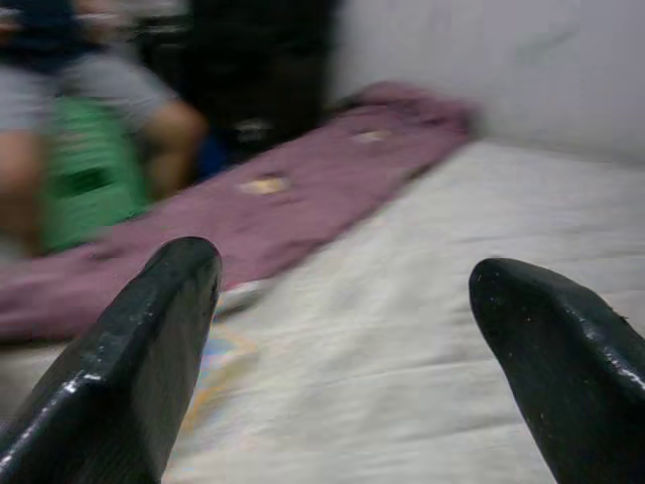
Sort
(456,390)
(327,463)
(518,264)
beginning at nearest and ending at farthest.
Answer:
1. (518,264)
2. (327,463)
3. (456,390)

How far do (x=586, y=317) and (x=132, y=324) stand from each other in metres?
0.072

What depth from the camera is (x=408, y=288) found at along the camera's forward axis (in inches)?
25.48

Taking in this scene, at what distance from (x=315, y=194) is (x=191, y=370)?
822 millimetres

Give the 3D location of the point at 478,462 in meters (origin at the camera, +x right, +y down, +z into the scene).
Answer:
(0.153, 0.216, 0.403)

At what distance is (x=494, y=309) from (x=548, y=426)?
0.083 feet

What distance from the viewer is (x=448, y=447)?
0.417 m

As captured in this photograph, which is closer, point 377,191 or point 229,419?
point 229,419

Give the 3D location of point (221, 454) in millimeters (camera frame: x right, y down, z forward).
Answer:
(-105, 215, 416)

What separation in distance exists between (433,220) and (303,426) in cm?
52.5

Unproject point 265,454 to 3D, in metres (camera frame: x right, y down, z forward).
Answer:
(-0.060, 0.214, 0.415)

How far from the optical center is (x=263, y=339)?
55.6 cm

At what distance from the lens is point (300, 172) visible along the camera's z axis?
3.265ft

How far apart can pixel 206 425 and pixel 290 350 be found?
0.138m

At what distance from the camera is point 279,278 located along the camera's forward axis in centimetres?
67.3

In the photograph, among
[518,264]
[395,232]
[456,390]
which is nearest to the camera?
[518,264]

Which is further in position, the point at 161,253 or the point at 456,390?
the point at 456,390

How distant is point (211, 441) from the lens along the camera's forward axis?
42.8 cm

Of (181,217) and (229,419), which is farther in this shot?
(181,217)

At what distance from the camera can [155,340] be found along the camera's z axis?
0.064 m

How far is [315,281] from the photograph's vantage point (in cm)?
66.7

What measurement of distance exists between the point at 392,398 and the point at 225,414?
190 millimetres

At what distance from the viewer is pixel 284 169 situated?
1.018 meters
